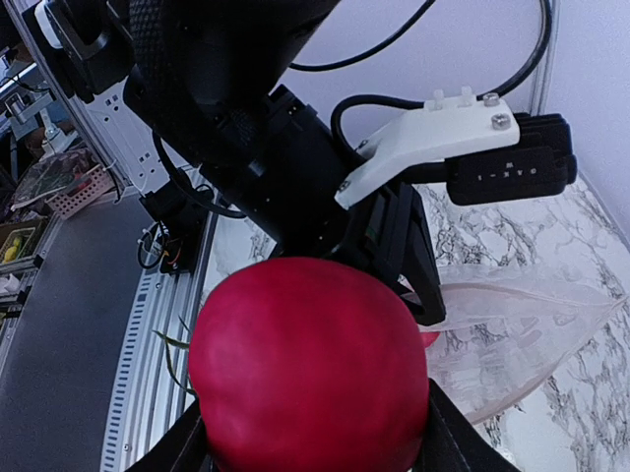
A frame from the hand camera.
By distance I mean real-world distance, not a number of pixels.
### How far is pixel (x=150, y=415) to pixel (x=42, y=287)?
about 0.474 m

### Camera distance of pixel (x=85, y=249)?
about 0.670 m

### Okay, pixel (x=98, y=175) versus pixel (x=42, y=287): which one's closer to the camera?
pixel (x=42, y=287)

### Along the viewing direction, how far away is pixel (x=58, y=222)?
about 0.783 m

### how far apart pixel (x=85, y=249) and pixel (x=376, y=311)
about 0.794 m

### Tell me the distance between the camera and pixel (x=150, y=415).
about 0.394 m

